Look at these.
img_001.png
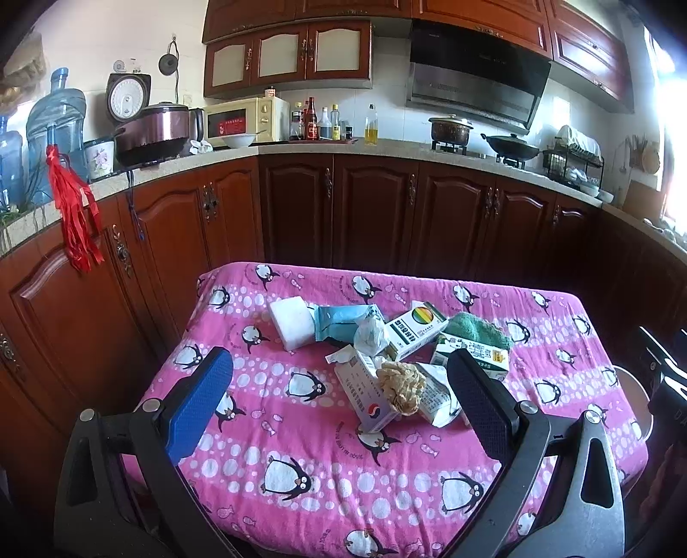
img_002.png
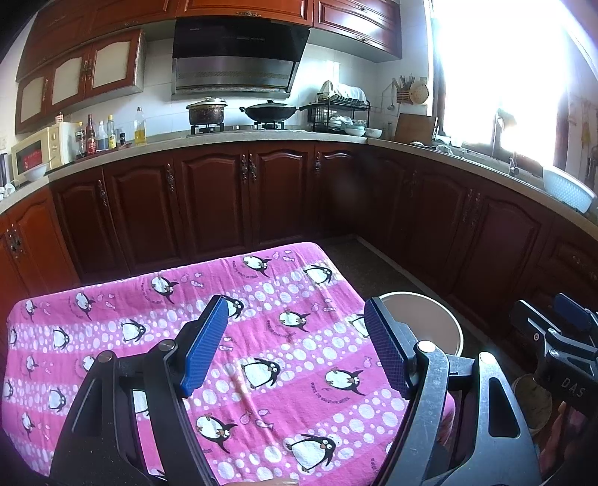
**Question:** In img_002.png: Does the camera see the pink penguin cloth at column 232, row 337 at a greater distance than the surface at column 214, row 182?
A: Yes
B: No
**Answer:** B

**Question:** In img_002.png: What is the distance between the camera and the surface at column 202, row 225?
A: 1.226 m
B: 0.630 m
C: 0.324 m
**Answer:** A

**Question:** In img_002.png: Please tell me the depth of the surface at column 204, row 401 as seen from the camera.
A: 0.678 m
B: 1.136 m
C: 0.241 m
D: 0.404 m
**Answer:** C

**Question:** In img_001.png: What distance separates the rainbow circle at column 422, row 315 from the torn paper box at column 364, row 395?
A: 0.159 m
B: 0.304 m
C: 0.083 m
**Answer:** A

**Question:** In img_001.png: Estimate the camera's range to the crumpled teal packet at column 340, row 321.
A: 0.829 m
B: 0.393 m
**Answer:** B

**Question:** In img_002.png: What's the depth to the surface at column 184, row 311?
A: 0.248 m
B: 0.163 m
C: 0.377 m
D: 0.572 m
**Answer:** C

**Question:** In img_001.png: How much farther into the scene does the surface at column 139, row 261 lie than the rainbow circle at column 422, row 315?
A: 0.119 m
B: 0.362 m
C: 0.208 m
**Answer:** C

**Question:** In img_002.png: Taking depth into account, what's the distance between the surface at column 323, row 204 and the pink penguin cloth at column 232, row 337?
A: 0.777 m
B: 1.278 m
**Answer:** B

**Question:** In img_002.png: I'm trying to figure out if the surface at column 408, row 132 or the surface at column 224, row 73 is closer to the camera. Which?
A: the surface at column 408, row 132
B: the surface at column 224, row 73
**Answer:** B

